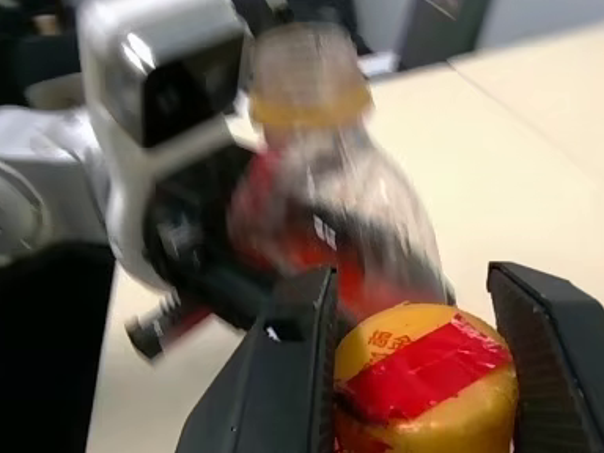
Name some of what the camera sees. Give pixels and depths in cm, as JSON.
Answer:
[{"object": "yellow cap", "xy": [423, 408], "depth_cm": 7.9}]

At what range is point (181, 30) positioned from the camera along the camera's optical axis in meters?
0.180

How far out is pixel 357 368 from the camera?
8.7 cm

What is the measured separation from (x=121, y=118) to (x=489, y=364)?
14.7 centimetres

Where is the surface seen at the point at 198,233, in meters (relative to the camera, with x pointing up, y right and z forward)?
(-0.002, -0.033, 0.205)

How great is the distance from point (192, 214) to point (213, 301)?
0.030 m

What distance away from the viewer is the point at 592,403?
63mm

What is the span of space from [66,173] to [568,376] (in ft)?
0.814

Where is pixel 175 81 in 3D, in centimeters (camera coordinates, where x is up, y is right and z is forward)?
(4.3, -3.7, 18.5)

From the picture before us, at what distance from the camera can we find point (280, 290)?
0.289 feet

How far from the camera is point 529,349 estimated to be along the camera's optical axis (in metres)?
0.079

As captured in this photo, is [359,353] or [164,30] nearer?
[359,353]

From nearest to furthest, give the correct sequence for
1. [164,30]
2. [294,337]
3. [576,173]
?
[294,337] < [164,30] < [576,173]

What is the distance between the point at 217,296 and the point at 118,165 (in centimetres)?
5.6

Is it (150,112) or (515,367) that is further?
(150,112)

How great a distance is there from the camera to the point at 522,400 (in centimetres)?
8.0

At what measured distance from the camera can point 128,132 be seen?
199 millimetres

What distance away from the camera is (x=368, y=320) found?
96 millimetres
